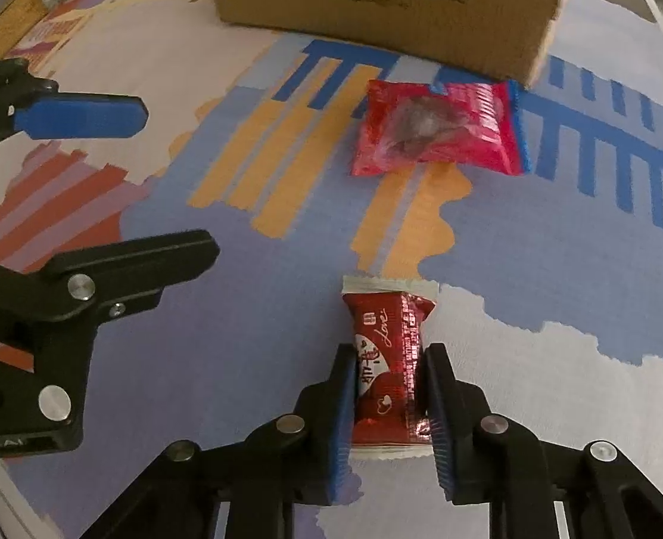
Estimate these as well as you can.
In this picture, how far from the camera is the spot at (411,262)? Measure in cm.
That's 14.1 centimeters.
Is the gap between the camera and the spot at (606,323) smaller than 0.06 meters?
no
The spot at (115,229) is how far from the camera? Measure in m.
About 0.170 meters from the camera.
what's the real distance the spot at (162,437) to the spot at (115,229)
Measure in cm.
Just about 10.6 centimeters.
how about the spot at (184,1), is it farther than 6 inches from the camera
yes
